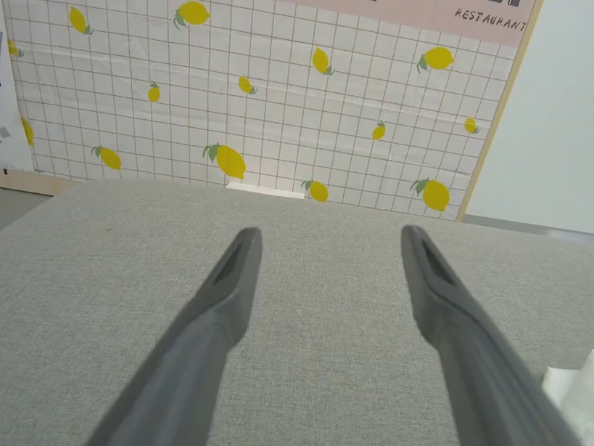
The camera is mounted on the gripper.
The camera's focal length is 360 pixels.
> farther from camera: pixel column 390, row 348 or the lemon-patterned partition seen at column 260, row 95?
the lemon-patterned partition seen at column 260, row 95
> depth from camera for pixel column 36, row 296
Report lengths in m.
0.291 metres
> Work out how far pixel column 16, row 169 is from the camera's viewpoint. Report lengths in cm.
108.1 centimetres
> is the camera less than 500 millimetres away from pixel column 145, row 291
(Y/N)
Y
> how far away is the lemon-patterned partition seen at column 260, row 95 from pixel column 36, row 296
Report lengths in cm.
74.4 centimetres
